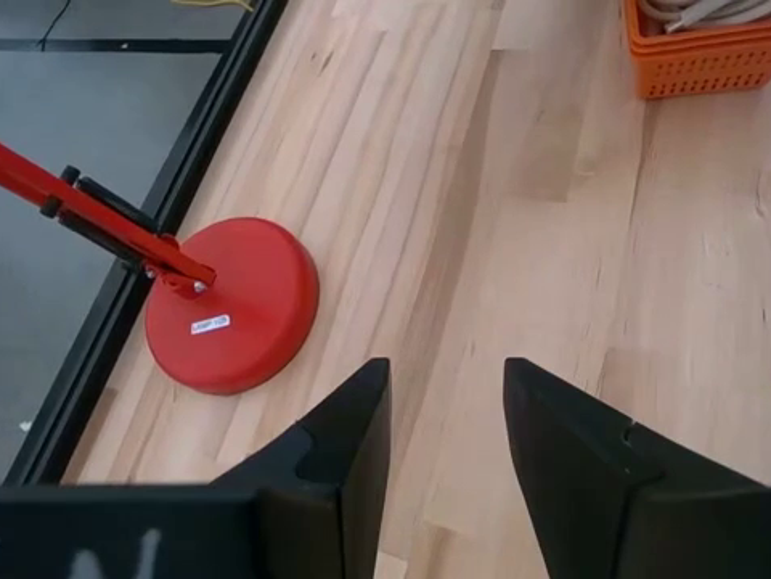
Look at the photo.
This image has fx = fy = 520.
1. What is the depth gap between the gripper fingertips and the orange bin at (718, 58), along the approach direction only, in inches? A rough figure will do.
12
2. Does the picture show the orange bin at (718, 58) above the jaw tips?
yes
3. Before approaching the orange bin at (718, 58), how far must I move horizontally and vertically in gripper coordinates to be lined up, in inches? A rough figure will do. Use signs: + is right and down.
8, -3
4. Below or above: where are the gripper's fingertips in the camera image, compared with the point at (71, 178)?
below
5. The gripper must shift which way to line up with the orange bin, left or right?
right
